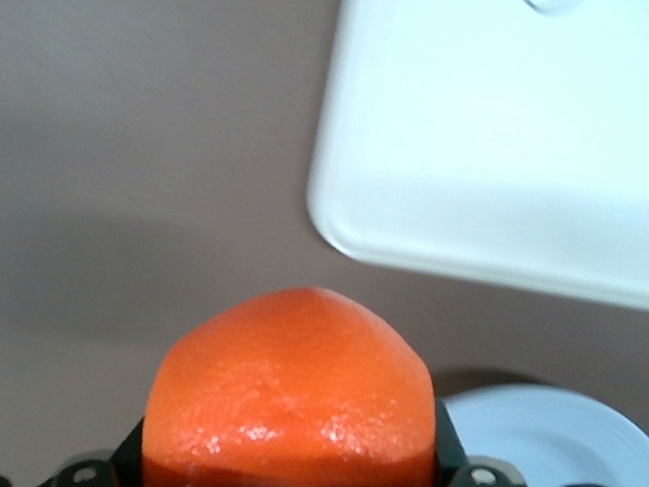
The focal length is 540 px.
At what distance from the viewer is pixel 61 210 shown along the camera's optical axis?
0.31m

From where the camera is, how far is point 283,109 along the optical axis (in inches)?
11.85

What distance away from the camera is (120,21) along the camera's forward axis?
0.948 feet

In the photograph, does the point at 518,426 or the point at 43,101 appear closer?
the point at 43,101

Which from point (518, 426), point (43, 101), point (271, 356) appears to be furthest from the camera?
point (518, 426)

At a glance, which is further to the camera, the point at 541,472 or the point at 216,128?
the point at 541,472

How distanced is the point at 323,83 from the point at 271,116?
0.04 meters

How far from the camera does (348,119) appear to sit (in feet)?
0.98

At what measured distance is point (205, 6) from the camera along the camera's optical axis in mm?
288

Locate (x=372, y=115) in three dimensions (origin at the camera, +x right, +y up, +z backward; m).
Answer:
(0.027, 0.072, -0.299)

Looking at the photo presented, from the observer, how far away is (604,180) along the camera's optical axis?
0.31m

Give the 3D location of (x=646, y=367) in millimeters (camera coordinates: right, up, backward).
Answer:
(209, -81, -341)

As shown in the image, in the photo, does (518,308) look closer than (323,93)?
No

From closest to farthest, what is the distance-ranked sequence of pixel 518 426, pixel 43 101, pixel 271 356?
1. pixel 271 356
2. pixel 43 101
3. pixel 518 426

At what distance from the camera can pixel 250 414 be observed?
0.355ft

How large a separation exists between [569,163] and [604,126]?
28mm

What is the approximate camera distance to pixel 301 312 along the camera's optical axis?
128mm

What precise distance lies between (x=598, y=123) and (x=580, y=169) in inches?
1.08

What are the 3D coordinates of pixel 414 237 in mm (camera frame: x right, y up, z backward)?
(53, 3, -314)

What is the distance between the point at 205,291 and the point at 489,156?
0.608 feet

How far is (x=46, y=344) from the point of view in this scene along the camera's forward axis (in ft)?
1.08

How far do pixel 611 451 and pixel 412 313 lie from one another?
0.496 feet

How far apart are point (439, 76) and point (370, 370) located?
0.728 feet
